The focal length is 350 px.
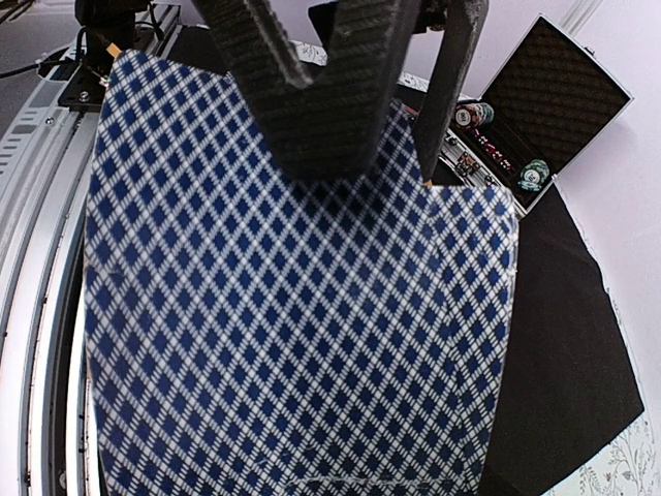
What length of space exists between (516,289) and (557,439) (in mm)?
184

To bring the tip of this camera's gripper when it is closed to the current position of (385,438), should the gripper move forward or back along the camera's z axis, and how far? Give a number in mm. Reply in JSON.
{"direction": "back", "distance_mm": 38}

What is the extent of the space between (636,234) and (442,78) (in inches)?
23.52

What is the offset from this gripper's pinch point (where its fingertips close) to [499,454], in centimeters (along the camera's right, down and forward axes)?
(15.2, 13.9, 16.6)

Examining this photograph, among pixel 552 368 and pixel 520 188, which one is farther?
pixel 520 188

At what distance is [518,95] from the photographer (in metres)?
0.511

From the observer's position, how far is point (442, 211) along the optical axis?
6.2 cm

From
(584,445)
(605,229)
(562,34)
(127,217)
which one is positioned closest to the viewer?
(127,217)

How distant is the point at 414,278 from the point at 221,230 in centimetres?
3.4

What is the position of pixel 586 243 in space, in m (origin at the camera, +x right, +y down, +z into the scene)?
(0.467, -0.005, 0.531)

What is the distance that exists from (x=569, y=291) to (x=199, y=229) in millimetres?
524

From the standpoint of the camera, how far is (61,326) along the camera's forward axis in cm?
20.3

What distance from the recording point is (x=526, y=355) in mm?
331

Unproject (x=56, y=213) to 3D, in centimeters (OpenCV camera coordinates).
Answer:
(-23.1, -2.7, 23.1)

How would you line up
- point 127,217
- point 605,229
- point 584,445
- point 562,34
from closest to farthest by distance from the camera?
point 127,217 < point 584,445 < point 562,34 < point 605,229

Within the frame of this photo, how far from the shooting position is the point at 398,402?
5.7 centimetres

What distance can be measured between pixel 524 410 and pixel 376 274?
0.339 metres

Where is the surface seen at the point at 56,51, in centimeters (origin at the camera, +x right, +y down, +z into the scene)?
(-37.4, -26.3, 32.2)

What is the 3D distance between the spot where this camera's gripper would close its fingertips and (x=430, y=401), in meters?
0.047

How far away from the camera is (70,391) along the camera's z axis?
7.49 inches

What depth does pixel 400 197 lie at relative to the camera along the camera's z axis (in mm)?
63

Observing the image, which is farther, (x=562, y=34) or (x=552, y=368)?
(x=562, y=34)

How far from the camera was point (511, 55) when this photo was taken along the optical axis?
18.93 inches

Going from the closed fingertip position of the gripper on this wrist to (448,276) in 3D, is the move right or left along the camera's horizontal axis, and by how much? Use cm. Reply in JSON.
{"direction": "right", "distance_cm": 2.0}

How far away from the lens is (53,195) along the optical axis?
0.777 ft

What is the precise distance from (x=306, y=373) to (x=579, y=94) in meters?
0.607
